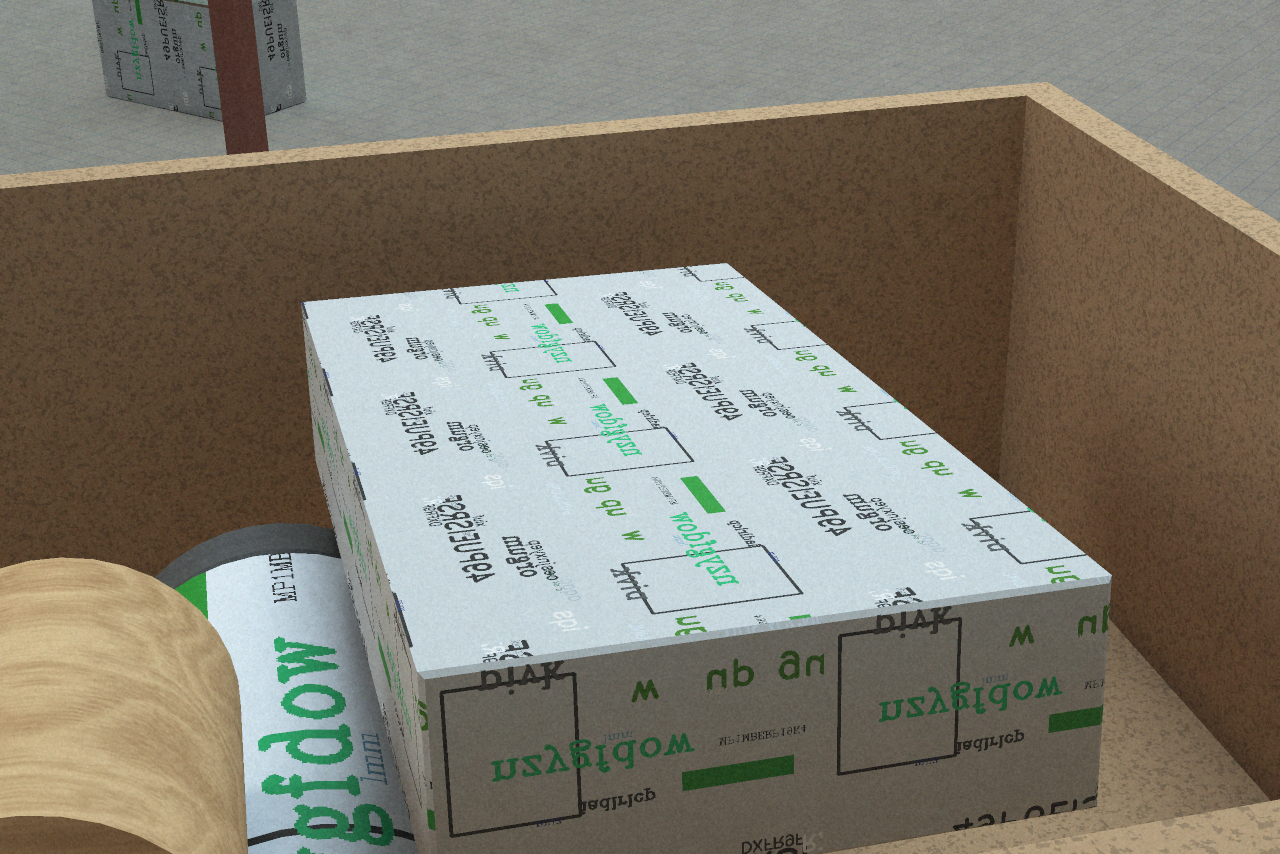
- Depth reading at the box at (686, 579)? No need to be exact.
- The box at (686, 579) sits about 10 inches away.
- Depth reading at pixel (821, 96)? No need to be exact.
- Pixel (821, 96) sits about 145 inches away.
- Depth reading at pixel (65, 212)? No need to be exact.
- Pixel (65, 212) sits about 17 inches away.
